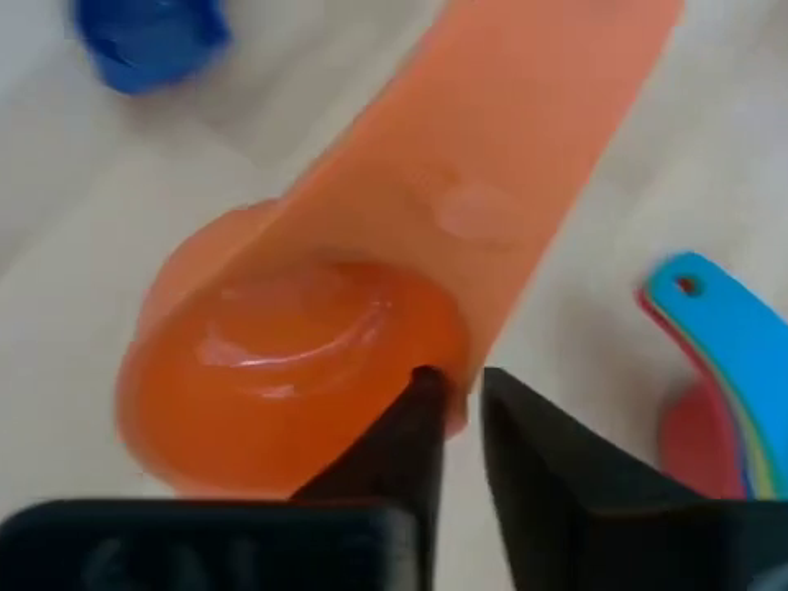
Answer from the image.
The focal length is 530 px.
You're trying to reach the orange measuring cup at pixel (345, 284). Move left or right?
left

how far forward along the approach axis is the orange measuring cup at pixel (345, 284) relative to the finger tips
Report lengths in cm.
0.9

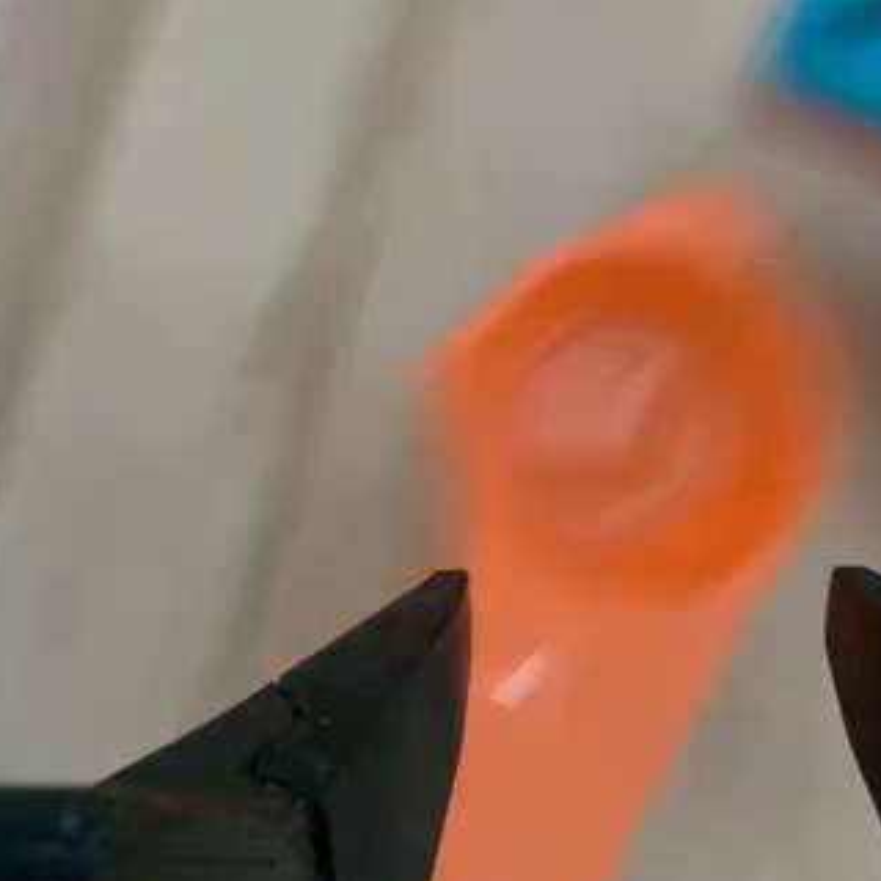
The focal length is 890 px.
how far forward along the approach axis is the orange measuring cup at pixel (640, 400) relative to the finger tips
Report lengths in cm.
5.9

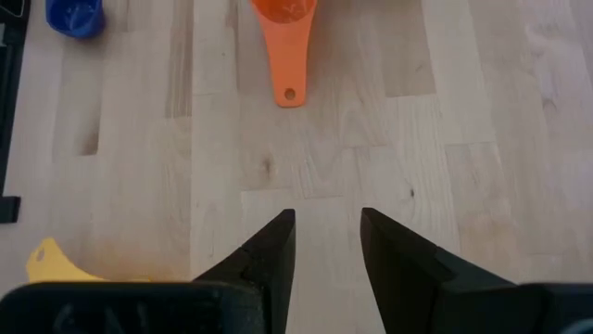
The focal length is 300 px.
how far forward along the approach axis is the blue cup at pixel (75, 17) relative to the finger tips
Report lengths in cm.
24.9

